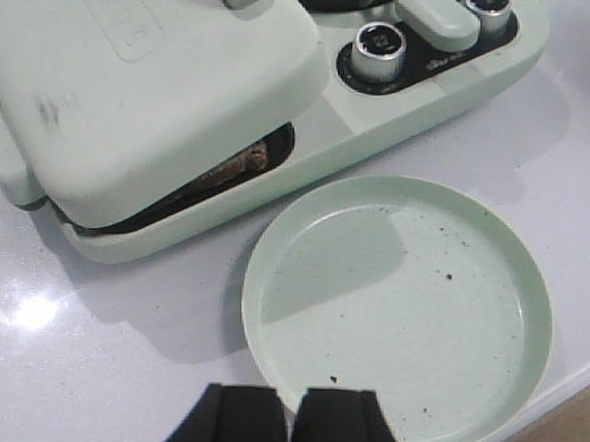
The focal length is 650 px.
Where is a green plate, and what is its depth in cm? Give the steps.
Position in the image: (397, 310)
Opposite edges: (252, 251), (546, 369)
Size in the image = √((546 - 252)² + (369 - 251)²) = 317 px
Actual size ≈ 18.7 cm
Distance = focal length × actual size / size in the image = 650 × 18.7 / 317 = 38.3 cm
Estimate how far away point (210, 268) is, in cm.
41.7
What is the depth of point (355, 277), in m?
0.41
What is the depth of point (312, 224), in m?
0.42
